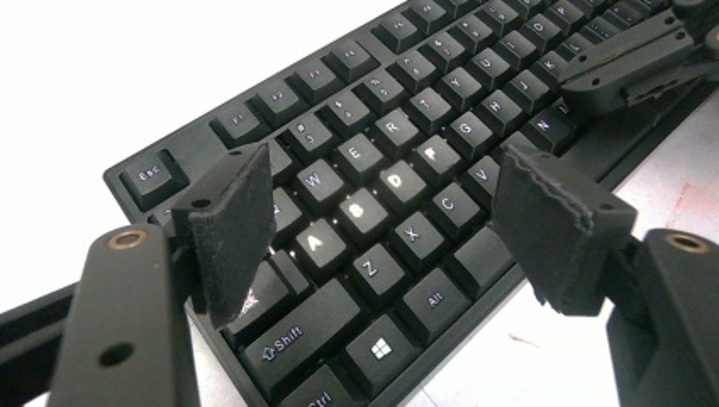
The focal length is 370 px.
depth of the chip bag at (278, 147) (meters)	Not in the image.
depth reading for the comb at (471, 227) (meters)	Not in frame.
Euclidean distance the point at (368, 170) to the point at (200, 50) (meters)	0.12
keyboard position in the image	(424, 94)
